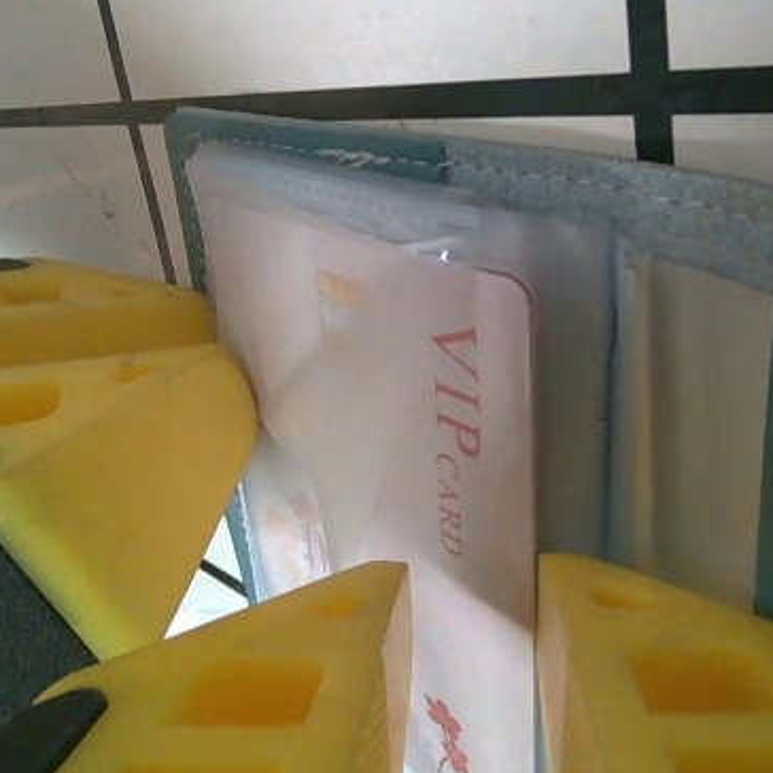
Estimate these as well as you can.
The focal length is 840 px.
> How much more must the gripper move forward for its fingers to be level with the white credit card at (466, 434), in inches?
0.2 in
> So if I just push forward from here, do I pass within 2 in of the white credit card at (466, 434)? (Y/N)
Y
